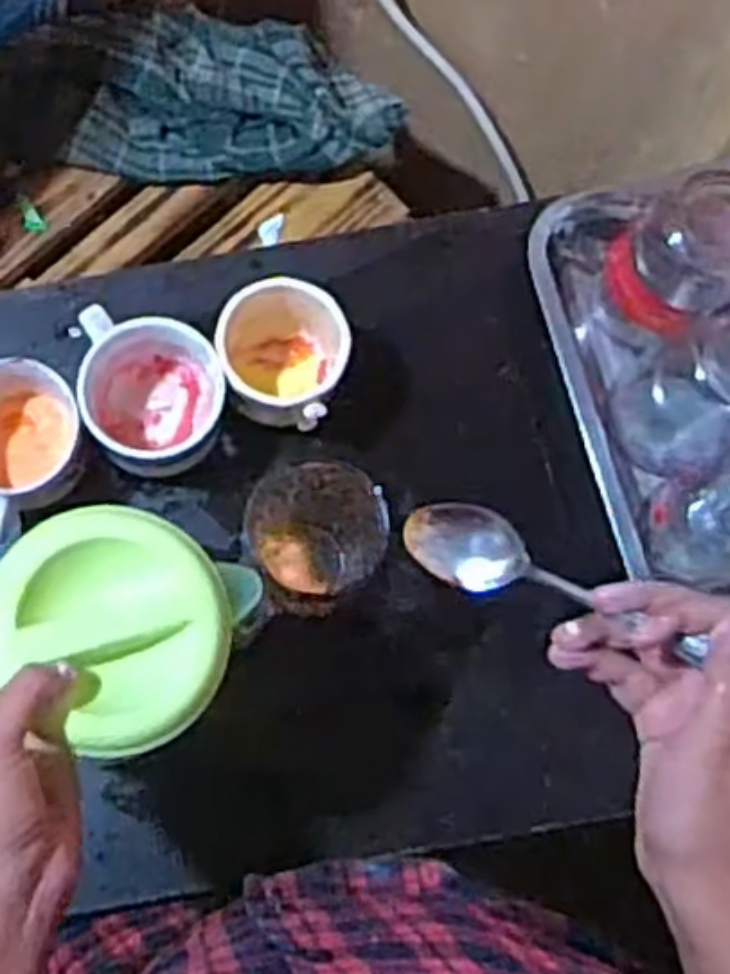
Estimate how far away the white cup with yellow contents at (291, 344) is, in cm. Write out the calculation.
Edges: (283, 275), (283, 428)
True span ≈ 9.4 cm
Span in pixels = 428 - 275 = 153 px
Focal length ≈ 1150 px
Distance from the camera = focal length × true span / span in pixels = 1150 × 9.4 / 153 = 70.7 cm
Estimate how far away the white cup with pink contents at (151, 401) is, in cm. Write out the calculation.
Edges: (151, 316), (151, 477)
True span ≈ 9.9 cm
Span in pixels = 477 - 316 = 161 px
Distance from the camera = focal length × true span / span in pixels = 1150 × 9.9 / 161 = 70.7 cm
